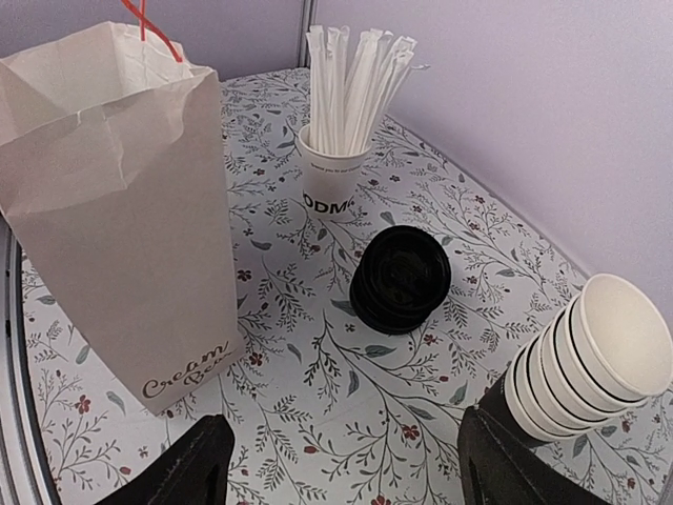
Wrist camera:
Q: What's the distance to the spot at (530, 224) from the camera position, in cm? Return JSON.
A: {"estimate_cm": 55.6}
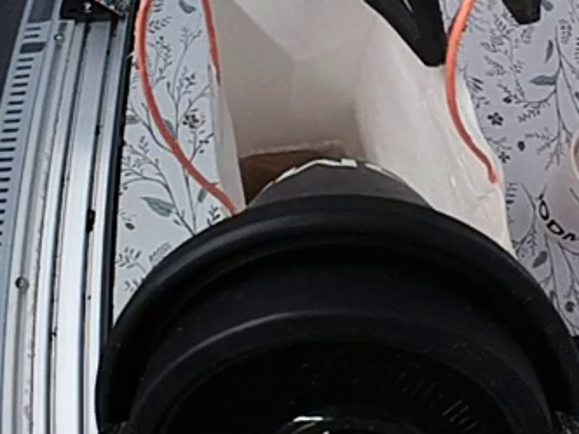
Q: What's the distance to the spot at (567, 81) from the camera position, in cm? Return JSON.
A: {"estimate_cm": 61.7}
